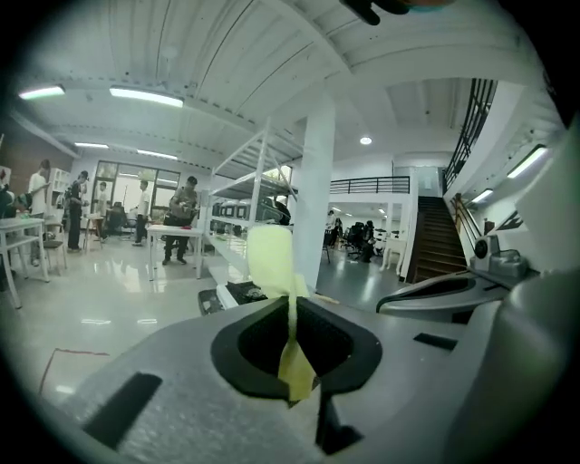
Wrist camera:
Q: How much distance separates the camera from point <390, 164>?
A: 4880 mm from the camera.
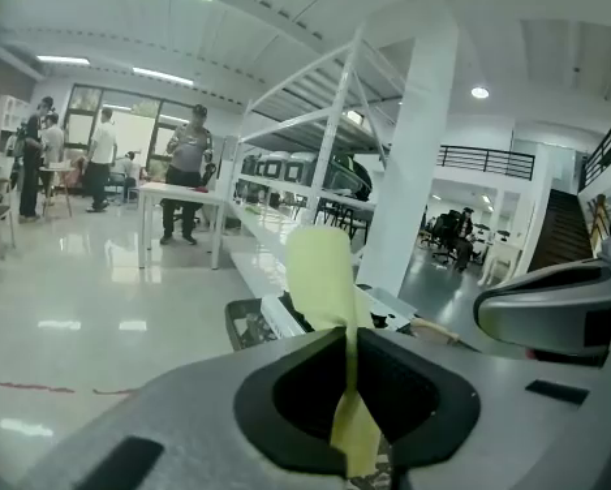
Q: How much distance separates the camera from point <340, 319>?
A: 108 mm from the camera.
